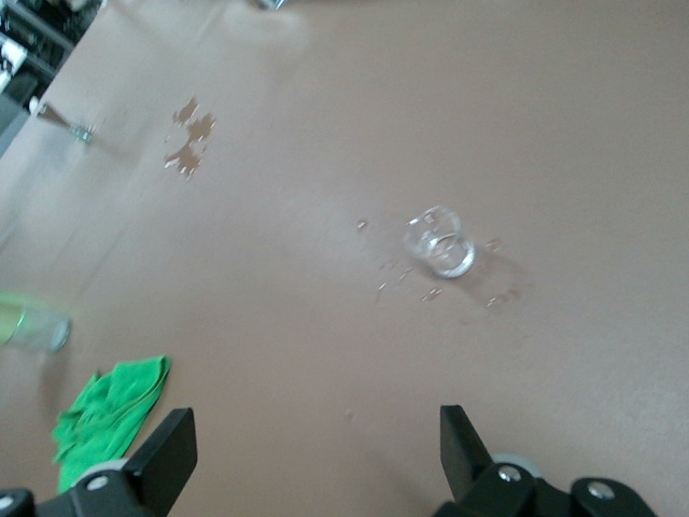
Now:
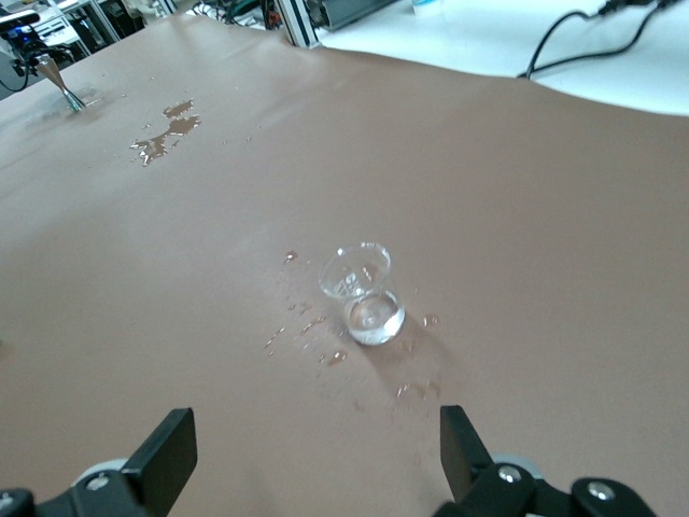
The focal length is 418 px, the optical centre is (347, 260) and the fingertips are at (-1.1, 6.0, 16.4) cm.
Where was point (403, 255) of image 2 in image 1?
[456, 197]
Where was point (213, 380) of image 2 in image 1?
[347, 337]
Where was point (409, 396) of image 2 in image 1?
[497, 305]
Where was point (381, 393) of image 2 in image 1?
[476, 308]
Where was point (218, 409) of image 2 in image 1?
[361, 354]
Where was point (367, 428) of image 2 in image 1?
[475, 334]
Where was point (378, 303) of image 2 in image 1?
[451, 244]
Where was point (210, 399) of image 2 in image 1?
[352, 349]
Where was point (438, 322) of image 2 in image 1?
[501, 244]
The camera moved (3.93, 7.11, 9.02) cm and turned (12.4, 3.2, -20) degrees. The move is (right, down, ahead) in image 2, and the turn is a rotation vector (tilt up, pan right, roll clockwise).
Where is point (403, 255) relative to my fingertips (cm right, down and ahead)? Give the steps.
In image 1: (456, 197)
Lens distortion: small
With the camera's turn undone = (456, 197) rotated by (-12.4, -3.2, 20) degrees = (431, 323)
Disparity in y = 323 - 255 = 68 px
Pixels from centre = 323 - 260 = 63 px
Depth = (focal length × move down - pixels from centre × move ahead) / disparity = (418 × 7.11 - 63 × 9.02) / 68 = (2971.98 - 568.26) / 68 = 2403.72 / 68 = 35.3 cm
Right of the camera = (x - centre x) × depth / focal length = (403 - 347) × 35.3 / 418 = 4.7 cm
Down from the camera = (y - centre y) × depth / focal length = (255 - 260) × 35.3 / 418 = -0.4 cm
From the fingertips = (right, down, depth) - fingertips = (4.7, -0.4, 35.3) - (-1.1, 6.0, 16.4) = (5.8, -6.4, 18.9) cm
Between the fingers? no
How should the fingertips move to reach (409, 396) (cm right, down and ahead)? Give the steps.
In image 1: (497, 305)
Lens distortion: small
With the camera's turn undone = (497, 305) rotated by (-12.4, -3.2, 20) degrees = (438, 445)
Disparity in y = 445 - 396 = 49 px
Pixels from centre = 445 - 260 = 185 px
Depth = (focal length × move down - pixels from centre × move ahead) / disparity = (418 × 7.11 - 185 × 9.02) / 49 = (2971.98 - 1668.7) / 49 = 1303.28 / 49 = 26.6 cm
Right of the camera = (x - centre x) × depth / focal length = (409 - 347) × 26.6 / 418 = 3.9 cm
Down from the camera = (y - centre y) × depth / focal length = (396 - 260) × 26.6 / 418 = 8.7 cm
From the fingertips = (right, down, depth) - fingertips = (3.9, 8.7, 26.6) - (-1.1, 6.0, 16.4) = (5.0, 2.7, 10.2) cm
Between the fingers? no
